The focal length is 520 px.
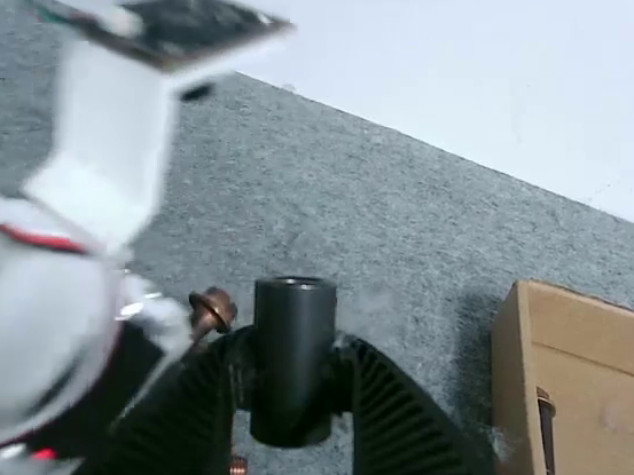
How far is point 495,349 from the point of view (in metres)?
0.270

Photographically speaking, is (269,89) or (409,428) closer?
(409,428)

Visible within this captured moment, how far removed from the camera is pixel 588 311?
0.269 m

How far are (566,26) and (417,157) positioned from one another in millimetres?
139

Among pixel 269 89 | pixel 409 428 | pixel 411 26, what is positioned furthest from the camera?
pixel 269 89

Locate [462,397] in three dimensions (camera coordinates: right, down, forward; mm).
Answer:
(71, 78, 251)

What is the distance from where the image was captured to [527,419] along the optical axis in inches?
7.96

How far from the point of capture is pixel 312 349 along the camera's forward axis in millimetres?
120

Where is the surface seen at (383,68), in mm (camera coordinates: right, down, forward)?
(55, -141, 430)

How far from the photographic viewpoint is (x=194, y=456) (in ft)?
0.278

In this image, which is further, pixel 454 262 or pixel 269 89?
pixel 269 89

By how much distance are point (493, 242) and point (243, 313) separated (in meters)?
0.192

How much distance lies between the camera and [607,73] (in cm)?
37.7

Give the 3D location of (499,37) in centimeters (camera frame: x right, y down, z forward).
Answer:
(13.6, -15.0, 38.9)

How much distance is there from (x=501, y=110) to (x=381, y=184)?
0.402 ft

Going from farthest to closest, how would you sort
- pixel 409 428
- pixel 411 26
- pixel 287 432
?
pixel 411 26 → pixel 287 432 → pixel 409 428

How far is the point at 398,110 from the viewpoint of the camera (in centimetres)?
44.6

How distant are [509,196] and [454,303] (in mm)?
151

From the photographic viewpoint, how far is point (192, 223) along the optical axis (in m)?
0.304

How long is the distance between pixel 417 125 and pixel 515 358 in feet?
0.852

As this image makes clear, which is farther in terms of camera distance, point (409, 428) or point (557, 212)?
point (557, 212)

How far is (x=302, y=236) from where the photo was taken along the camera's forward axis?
31.8cm
